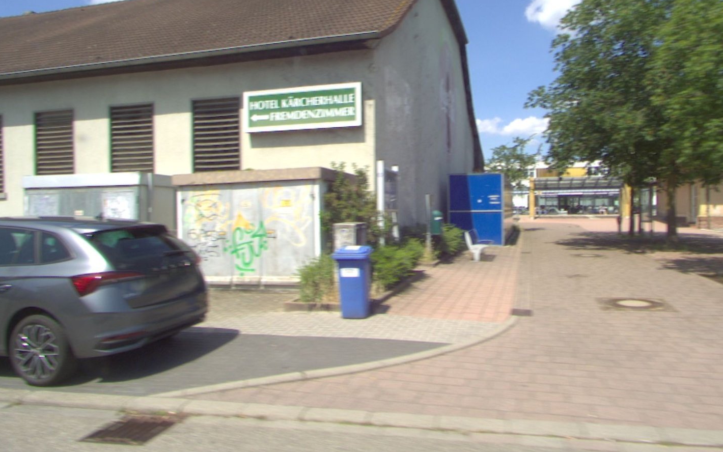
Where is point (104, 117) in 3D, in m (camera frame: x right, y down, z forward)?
(-6.54, -2.67, 13.08)

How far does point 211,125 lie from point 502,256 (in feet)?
29.3

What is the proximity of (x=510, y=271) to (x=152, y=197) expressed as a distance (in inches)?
319

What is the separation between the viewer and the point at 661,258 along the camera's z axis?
13804mm

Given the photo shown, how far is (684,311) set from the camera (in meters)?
7.01

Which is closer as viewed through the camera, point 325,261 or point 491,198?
point 325,261

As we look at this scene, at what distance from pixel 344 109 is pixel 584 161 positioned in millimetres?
10797

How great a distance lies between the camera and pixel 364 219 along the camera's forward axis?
30.1 ft

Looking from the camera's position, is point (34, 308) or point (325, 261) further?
point (325, 261)

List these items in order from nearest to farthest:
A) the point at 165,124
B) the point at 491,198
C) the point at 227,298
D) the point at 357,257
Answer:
the point at 357,257 < the point at 227,298 < the point at 165,124 < the point at 491,198

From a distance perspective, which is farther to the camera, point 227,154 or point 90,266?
point 227,154

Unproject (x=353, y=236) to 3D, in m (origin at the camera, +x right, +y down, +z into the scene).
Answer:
(-0.12, 0.15, 7.53)

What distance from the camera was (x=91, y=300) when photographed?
453 cm

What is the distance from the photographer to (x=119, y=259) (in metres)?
4.67

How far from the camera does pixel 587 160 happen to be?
1742 cm

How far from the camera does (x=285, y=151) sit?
11.5m

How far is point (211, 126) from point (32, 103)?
18.1ft

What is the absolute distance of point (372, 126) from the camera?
35.7 feet

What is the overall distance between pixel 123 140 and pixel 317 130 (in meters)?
5.31

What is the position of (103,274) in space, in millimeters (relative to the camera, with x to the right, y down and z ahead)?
(-2273, 405, 4566)

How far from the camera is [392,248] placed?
9237 mm

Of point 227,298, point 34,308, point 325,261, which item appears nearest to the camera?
point 34,308

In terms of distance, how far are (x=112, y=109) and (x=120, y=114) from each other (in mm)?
228
